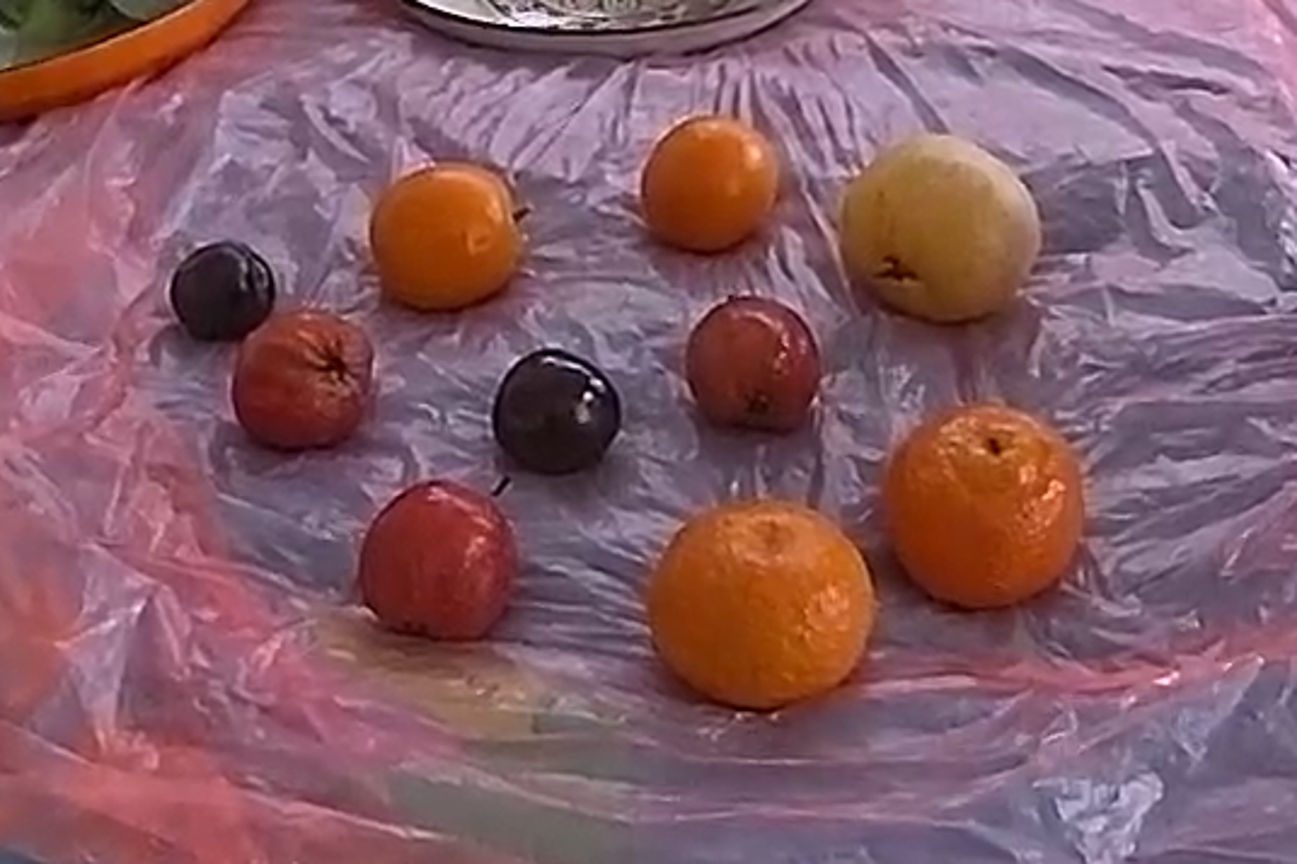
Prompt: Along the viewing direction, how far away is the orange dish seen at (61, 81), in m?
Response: 0.466 meters

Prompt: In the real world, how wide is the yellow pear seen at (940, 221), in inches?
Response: 2.1 inches

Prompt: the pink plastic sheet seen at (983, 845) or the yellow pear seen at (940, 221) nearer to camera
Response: the pink plastic sheet

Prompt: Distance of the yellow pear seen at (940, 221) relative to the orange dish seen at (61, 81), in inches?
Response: 12.4 inches

